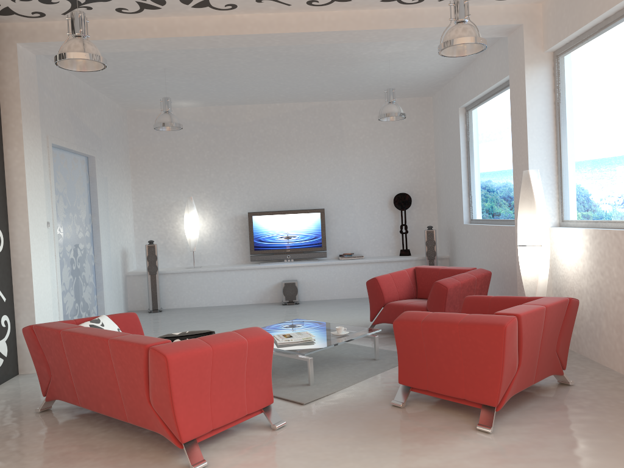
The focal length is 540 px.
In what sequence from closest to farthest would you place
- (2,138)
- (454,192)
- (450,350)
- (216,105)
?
(450,350) → (2,138) → (454,192) → (216,105)

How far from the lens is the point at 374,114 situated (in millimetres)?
9803

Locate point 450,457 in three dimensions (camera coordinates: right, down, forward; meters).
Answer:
(0.80, 1.30, 3.13)

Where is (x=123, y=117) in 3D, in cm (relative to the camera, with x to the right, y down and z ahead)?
(-328, -203, 941)

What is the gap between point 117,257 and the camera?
8.69 meters

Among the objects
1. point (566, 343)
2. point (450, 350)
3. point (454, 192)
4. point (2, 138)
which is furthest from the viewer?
point (454, 192)

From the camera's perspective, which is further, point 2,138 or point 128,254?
point 128,254

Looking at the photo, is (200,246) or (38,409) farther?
(200,246)

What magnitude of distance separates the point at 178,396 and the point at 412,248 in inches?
286

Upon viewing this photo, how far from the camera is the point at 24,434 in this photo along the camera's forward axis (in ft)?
12.6

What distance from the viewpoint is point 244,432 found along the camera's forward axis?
366cm

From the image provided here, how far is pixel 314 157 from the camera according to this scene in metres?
9.79

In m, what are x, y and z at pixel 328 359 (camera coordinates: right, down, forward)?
(0.16, 1.25, 5.39)

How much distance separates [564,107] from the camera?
5446 mm

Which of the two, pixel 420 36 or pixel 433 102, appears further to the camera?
pixel 433 102

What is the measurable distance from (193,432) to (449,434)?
1607 mm

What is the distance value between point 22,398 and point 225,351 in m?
2.42

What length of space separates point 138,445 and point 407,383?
1.93 metres

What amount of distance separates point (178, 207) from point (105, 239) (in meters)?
1.77

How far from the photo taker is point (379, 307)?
6.36 meters

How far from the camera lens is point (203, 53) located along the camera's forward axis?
6640 millimetres

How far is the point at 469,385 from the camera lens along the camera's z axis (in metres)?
3.65

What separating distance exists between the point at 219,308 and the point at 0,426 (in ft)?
16.5
